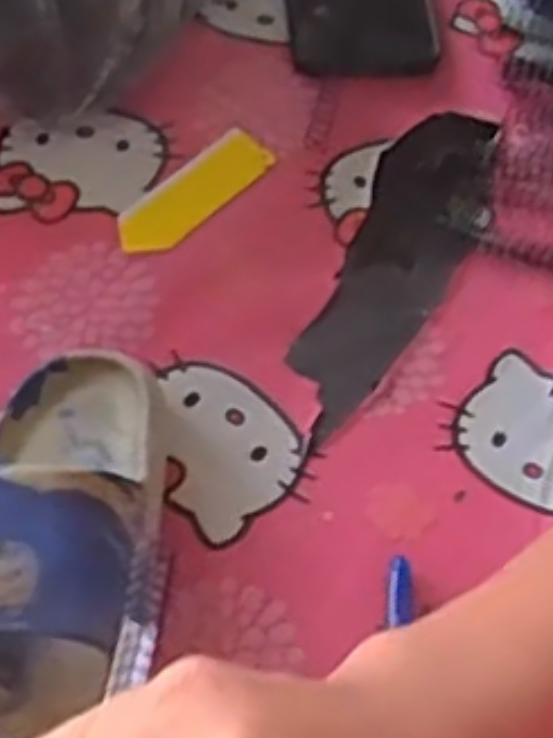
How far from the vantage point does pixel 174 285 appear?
584 mm

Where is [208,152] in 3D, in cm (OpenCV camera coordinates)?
(-3.3, -10.6, 62.5)

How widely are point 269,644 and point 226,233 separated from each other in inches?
7.97

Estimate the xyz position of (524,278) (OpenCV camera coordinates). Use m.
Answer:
(0.117, -0.042, 0.603)

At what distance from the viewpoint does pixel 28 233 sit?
1.943 feet

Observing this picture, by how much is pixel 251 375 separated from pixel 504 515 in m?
0.125

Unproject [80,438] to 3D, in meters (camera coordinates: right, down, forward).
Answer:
(-0.081, 0.029, 0.520)

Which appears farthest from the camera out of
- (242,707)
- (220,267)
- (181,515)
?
(220,267)

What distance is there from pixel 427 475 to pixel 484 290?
10.4 cm

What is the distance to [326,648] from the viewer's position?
49.9 cm

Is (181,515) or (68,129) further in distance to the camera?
(68,129)

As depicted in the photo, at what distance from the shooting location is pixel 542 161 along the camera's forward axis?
64.1 centimetres

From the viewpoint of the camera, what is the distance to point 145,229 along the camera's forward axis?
59.6 cm

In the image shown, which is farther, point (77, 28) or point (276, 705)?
point (77, 28)

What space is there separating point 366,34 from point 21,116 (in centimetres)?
37.2

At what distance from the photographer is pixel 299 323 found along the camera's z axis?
1.900 ft

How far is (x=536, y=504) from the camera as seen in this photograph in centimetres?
54.0

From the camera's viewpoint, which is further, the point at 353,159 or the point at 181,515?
the point at 353,159

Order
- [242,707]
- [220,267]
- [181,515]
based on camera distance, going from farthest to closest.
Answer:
[220,267] > [181,515] > [242,707]

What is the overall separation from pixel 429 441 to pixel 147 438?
0.423 ft

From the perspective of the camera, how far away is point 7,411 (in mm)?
520

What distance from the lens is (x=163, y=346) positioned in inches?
22.26

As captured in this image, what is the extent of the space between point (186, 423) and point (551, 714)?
290 millimetres
